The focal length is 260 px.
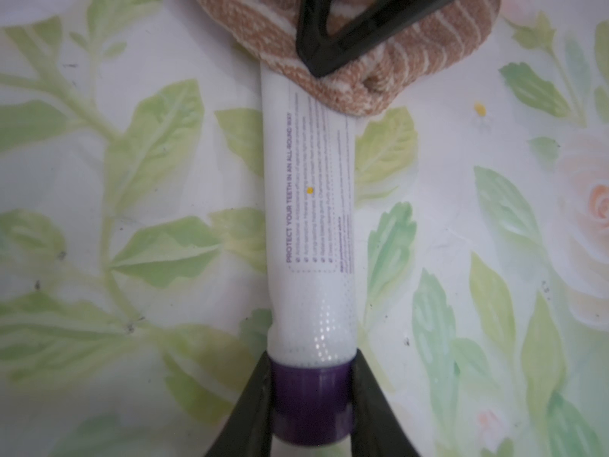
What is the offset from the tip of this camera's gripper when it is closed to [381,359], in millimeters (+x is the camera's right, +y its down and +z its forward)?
(28, 2, 9)

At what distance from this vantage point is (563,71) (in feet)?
0.51

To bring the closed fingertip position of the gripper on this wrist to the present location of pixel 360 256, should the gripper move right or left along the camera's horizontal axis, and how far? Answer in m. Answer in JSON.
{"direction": "right", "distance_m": 0.020}

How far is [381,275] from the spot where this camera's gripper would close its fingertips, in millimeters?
44

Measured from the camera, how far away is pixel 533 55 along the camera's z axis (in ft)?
0.50

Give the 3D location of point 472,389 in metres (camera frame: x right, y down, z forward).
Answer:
(0.074, 0.066, 0.110)

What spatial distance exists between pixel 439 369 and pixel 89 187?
0.15m

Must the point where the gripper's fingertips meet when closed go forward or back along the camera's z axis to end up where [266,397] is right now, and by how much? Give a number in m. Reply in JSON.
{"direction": "back", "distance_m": 0.018}

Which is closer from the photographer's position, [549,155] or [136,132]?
[136,132]

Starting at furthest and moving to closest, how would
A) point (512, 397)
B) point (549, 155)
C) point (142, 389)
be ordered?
point (549, 155) > point (512, 397) > point (142, 389)

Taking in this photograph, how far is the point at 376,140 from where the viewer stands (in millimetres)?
121

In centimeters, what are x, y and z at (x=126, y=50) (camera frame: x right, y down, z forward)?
(-7.3, -6.9, 10.7)

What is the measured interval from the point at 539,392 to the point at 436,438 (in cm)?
5.9

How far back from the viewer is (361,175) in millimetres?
116

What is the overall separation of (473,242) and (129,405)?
0.15 meters

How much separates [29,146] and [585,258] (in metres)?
0.26

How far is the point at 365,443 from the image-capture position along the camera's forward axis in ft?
0.23

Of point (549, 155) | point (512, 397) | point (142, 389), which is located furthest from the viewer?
point (549, 155)

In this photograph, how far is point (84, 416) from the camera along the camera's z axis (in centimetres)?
8.8

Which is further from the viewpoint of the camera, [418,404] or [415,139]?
[415,139]

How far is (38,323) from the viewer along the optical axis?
0.09 m

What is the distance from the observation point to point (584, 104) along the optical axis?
152 mm

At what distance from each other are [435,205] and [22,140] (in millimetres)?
169

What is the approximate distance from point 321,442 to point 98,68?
0.15 m

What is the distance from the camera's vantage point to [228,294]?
0.326 ft

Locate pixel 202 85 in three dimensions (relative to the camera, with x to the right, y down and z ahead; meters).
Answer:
(-0.043, -0.057, 0.110)
